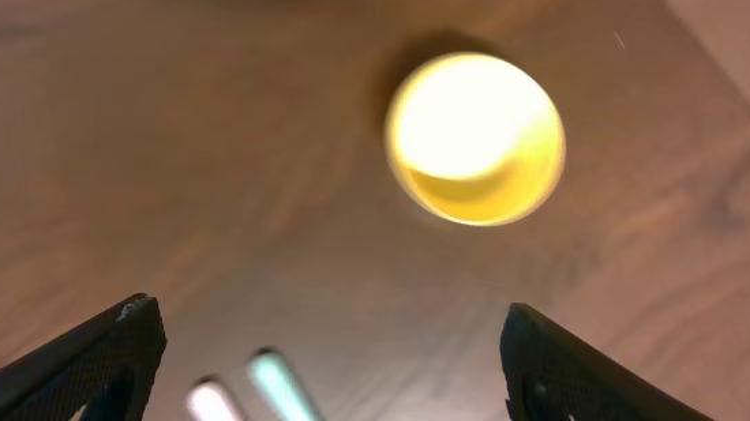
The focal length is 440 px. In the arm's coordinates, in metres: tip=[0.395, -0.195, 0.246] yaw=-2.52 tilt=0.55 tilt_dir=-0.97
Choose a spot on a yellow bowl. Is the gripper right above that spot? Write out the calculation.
Yellow bowl: at (473, 127)
Spot straight below the gripper: (323, 257)
Gap right in the picture: about 0.120 m
Gap up in the picture: about 0.104 m
Picture right, in the arm's axes = (cos(yaw), sin(yaw)) = (cos(-2.52), sin(-2.52)) = (-0.813, -0.582)
Picture up, in the arm's axes = (-sin(yaw), cos(yaw)) = (0.582, -0.813)
Move = gap right * picture right + gap up * picture up = 0.120 * (-0.813, -0.582) + 0.104 * (0.582, -0.813) = (-0.037, -0.154) m
New position = tip + move = (0.395, -0.195) + (-0.037, -0.154) = (0.358, -0.349) m
Length of the move = sqrt((-0.037)^2 + (-0.154)^2) = 0.158 m
Lined up (within 0.02 m)? 0.158 >= 0.02, so no
